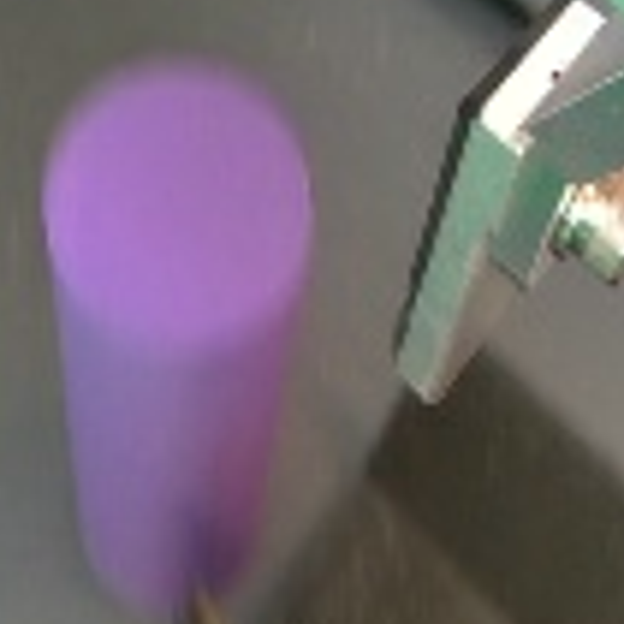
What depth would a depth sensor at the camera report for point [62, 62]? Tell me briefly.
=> Maybe 31.4 cm.
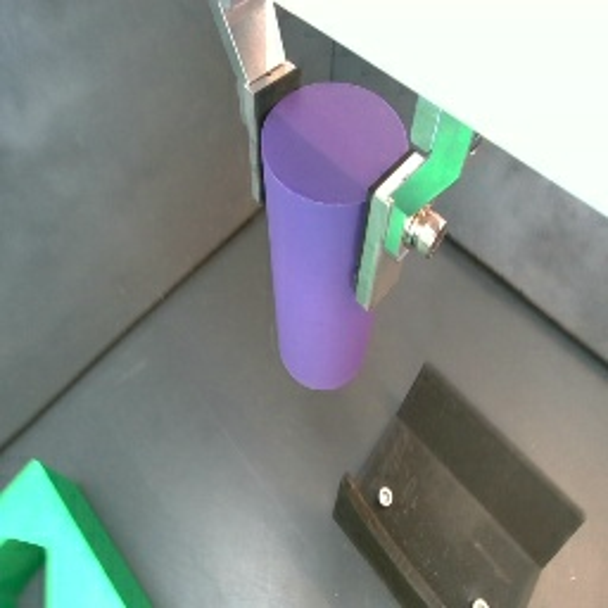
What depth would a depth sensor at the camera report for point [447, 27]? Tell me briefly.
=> Maybe 6.7 cm.
